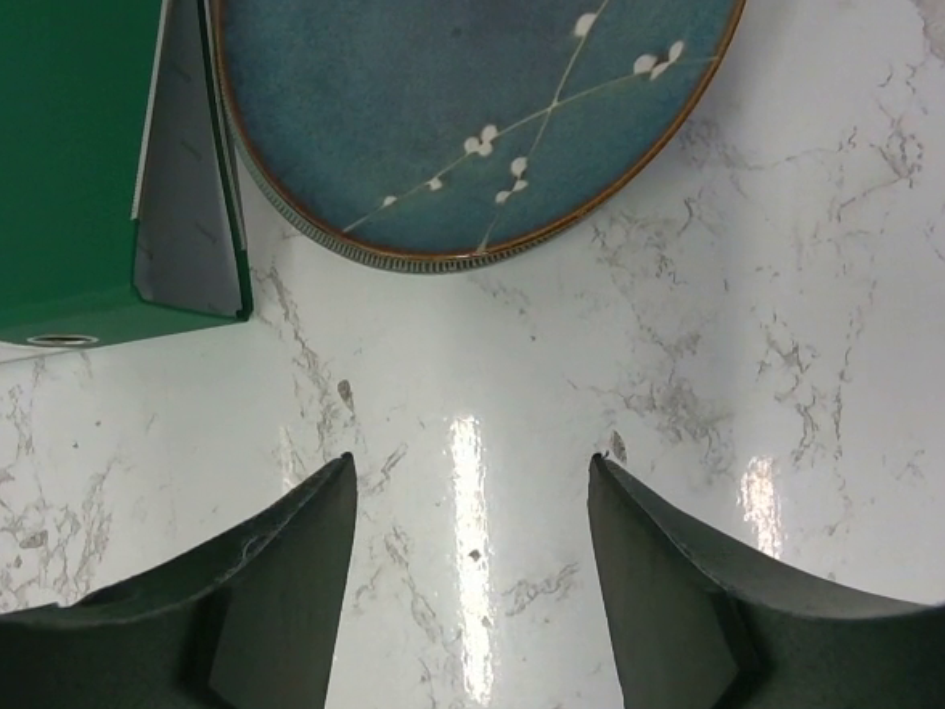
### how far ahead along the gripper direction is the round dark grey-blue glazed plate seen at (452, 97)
6.9 inches.

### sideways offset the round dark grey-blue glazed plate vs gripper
0.3 inches to the left.

